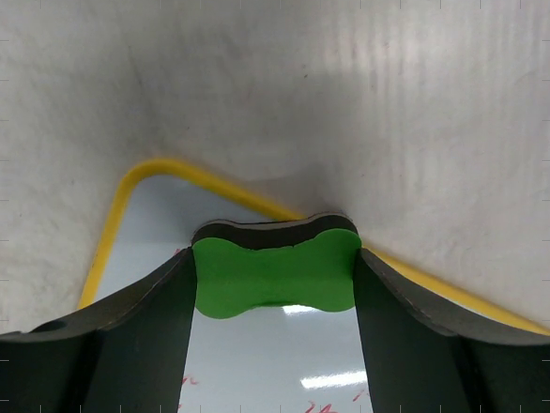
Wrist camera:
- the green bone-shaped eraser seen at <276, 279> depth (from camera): 15.1 cm
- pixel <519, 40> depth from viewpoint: 12.9 cm
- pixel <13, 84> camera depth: 13.8 cm
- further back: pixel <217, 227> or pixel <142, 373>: pixel <217, 227>
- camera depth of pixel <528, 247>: 16.7 cm
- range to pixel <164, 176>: 15.4 cm
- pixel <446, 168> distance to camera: 15.2 cm
